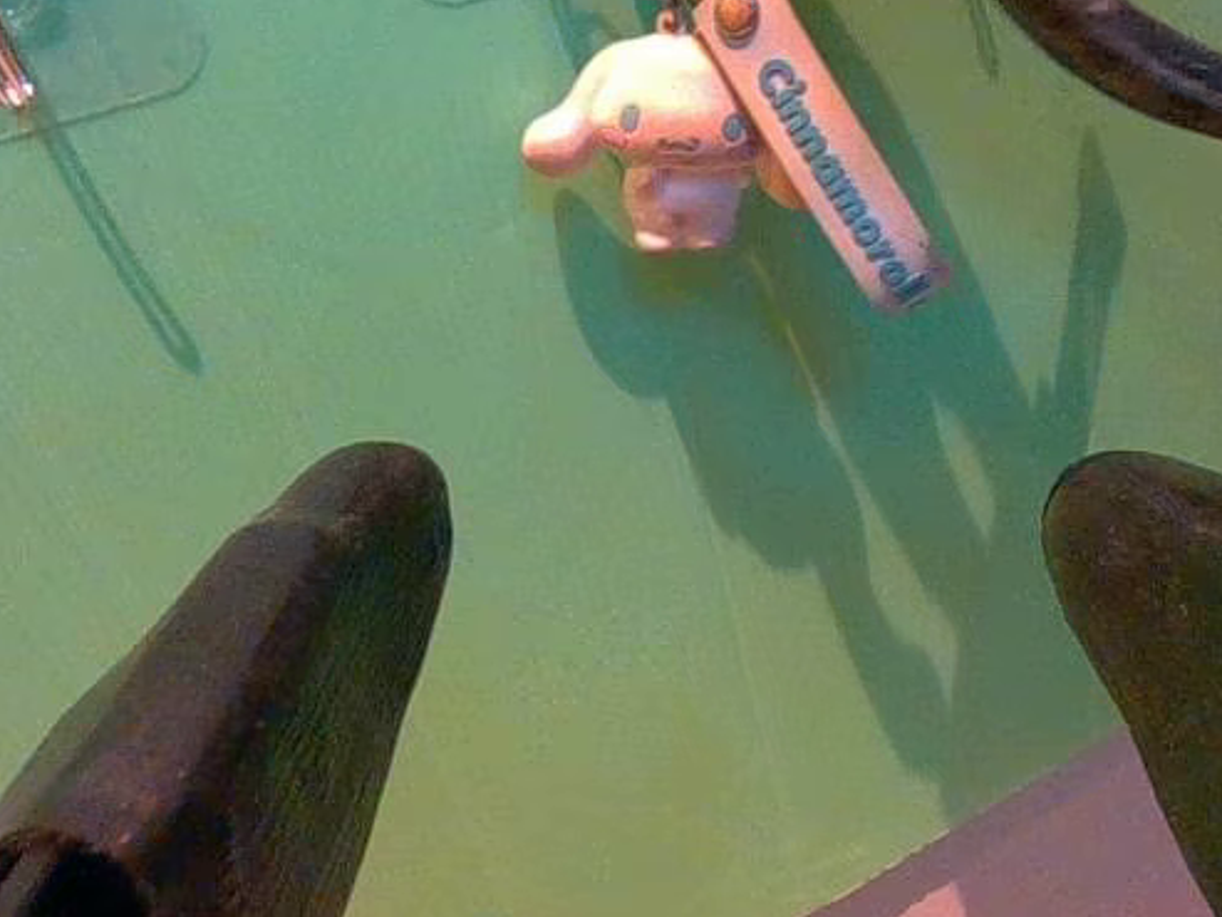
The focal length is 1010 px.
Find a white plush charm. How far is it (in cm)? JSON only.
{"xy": [653, 97], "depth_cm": 17.1}
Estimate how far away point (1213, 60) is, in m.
0.072
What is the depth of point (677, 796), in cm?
28.3
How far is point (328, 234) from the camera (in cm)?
18.3
